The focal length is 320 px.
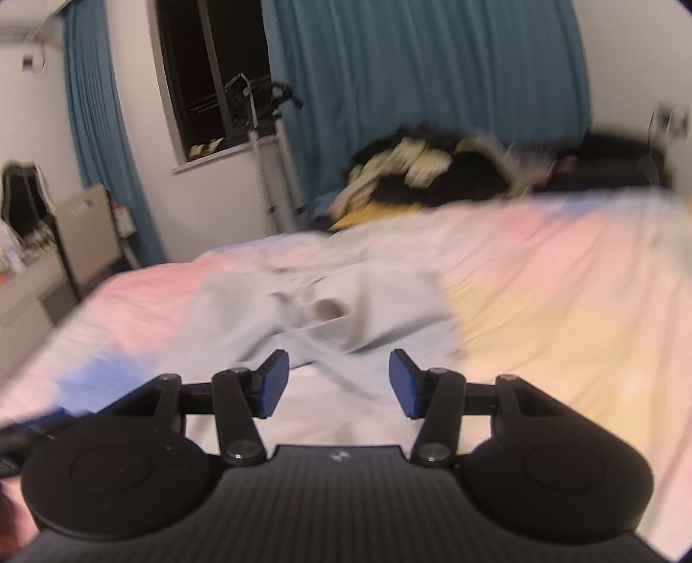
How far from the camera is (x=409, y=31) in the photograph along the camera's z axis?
1.159 meters

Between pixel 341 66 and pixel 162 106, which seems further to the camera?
pixel 162 106

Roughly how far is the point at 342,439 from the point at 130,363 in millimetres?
334

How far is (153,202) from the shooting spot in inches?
66.92

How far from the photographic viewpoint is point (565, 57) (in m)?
1.078

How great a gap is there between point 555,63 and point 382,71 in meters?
0.956

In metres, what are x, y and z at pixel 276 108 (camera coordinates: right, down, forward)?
(-0.248, -0.682, 1.144)

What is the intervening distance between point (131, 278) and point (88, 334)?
7.81 inches

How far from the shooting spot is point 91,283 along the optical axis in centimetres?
111.8

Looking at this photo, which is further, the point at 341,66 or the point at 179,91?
the point at 179,91

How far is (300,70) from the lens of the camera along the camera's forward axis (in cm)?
128.1

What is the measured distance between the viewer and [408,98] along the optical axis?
4.436ft

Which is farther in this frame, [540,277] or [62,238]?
[62,238]

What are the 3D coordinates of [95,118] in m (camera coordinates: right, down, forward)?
(-1.462, -0.968, 1.342)

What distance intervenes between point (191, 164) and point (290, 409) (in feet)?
5.634

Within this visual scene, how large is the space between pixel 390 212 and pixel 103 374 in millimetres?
1039

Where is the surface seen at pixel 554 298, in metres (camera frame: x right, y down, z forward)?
(0.249, 0.021, 0.313)

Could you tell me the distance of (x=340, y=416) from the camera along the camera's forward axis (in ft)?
0.771

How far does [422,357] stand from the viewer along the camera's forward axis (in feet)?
0.916

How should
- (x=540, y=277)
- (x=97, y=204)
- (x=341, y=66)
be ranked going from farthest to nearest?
(x=341, y=66) → (x=97, y=204) → (x=540, y=277)

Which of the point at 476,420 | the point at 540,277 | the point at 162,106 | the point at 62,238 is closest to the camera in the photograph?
the point at 476,420

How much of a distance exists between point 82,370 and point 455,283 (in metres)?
0.565

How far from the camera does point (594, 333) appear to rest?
24.8 centimetres
